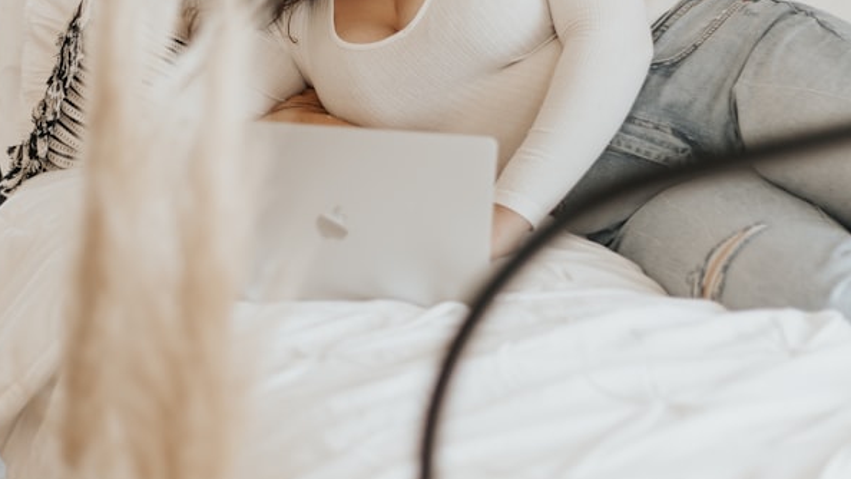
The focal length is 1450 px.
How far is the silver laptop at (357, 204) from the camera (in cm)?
134.4
